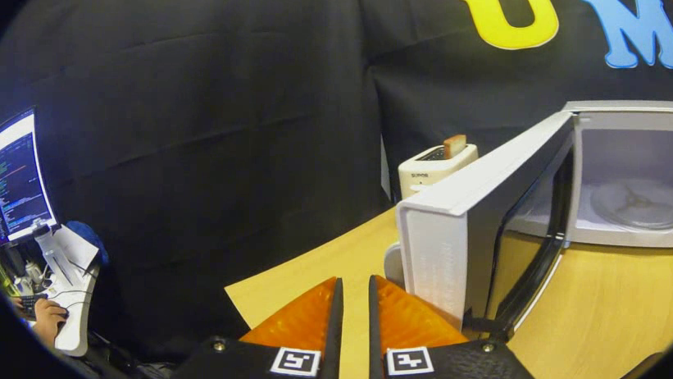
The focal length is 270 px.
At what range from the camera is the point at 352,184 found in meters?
1.064

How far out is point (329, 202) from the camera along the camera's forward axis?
1019 millimetres

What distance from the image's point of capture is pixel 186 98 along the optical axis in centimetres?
69.4

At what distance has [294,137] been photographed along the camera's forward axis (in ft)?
2.984

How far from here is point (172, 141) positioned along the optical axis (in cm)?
69.8

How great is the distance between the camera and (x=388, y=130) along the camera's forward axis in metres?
1.108

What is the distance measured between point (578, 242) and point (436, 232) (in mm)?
440

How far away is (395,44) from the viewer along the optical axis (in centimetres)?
91.2

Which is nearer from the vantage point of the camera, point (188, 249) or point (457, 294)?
point (457, 294)

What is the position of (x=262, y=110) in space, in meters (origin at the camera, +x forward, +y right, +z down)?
(0.834, -0.250, -0.296)

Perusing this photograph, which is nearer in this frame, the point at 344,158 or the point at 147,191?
the point at 147,191

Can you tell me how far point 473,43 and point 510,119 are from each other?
1.043 feet

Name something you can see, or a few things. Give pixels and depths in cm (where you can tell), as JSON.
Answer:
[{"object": "turntable", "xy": [636, 205]}, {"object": "table", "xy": [617, 312]}, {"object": "toaster", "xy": [435, 167], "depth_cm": 48.9}, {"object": "microwave", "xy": [650, 176]}]

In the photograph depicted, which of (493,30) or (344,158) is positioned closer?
(493,30)

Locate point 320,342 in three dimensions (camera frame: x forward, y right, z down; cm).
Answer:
(8.5, -0.8, 6.5)

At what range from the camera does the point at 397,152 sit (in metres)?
1.122

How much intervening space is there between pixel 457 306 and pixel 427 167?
0.418 meters

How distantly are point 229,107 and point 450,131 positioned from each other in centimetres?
77.0
